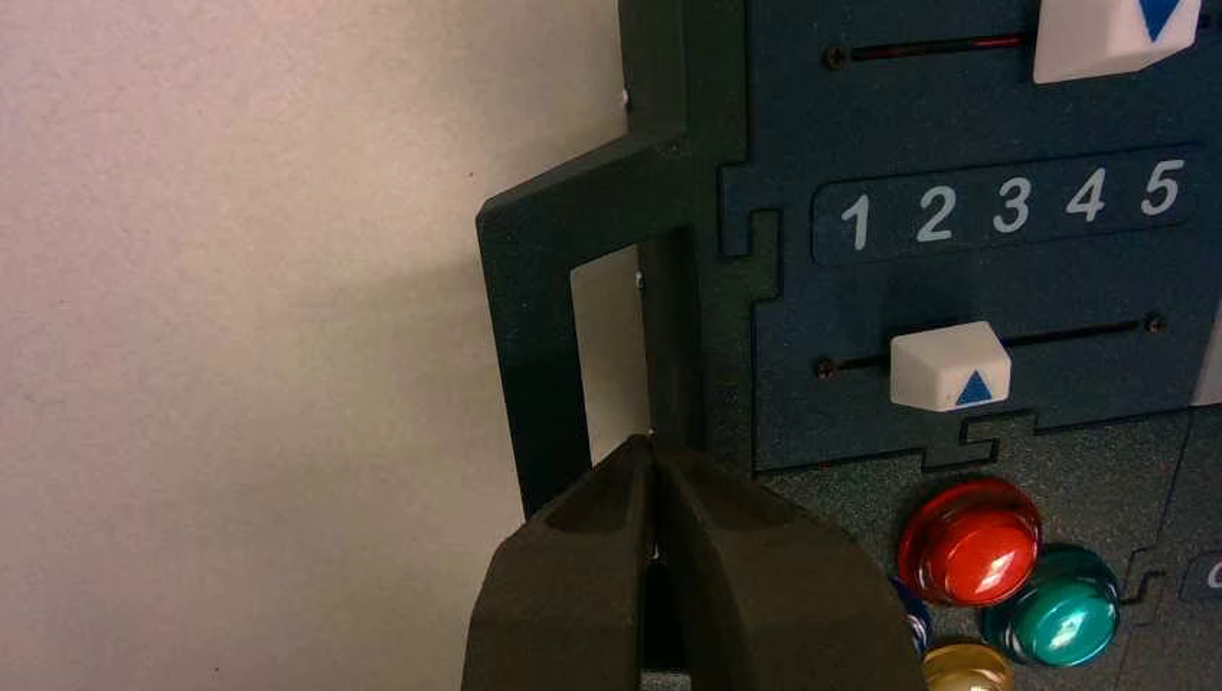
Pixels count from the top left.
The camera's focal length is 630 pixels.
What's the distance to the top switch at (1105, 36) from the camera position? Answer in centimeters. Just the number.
9.2
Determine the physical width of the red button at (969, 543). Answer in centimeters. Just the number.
2.9
